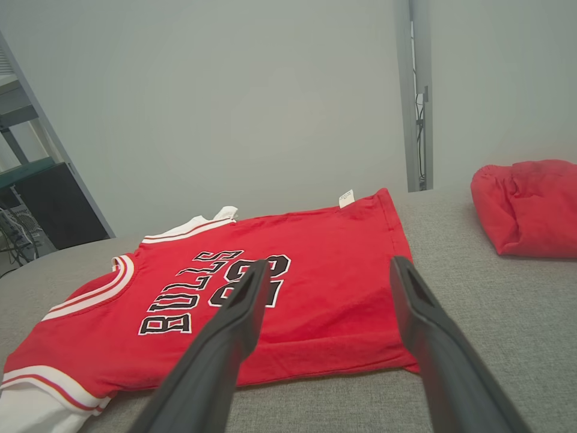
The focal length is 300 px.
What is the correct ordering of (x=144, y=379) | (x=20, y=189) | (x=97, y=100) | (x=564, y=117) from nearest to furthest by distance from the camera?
1. (x=144, y=379)
2. (x=564, y=117)
3. (x=97, y=100)
4. (x=20, y=189)

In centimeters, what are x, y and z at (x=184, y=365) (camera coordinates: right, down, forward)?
(-2.5, 3.5, 7.1)

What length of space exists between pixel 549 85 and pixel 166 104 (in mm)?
921

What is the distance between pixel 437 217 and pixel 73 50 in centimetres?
94.7

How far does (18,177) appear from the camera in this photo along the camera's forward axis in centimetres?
136.3

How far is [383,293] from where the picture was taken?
270 millimetres

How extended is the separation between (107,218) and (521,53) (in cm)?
120.7

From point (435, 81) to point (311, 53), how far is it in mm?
295

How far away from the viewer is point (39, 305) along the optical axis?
1.595 ft

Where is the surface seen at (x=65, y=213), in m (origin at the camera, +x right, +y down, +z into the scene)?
(-1.043, -0.011, 1.522)

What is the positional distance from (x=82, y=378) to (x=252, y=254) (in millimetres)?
211

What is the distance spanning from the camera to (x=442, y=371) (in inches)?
2.45

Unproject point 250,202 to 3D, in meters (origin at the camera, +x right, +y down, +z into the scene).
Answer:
(-0.106, -0.039, 0.886)

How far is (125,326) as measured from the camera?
0.324 metres

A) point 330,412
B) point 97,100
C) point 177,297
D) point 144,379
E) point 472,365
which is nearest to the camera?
point 472,365

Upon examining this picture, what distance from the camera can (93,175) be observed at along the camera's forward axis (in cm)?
96.6

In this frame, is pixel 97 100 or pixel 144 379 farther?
pixel 97 100

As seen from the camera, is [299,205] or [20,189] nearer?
[299,205]

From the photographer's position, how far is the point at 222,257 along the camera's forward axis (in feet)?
1.357

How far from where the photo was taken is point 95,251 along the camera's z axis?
0.650 m

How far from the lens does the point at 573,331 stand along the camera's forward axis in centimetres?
19.3

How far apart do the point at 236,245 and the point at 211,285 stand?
8.9 cm

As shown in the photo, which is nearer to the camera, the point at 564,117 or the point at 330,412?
the point at 330,412
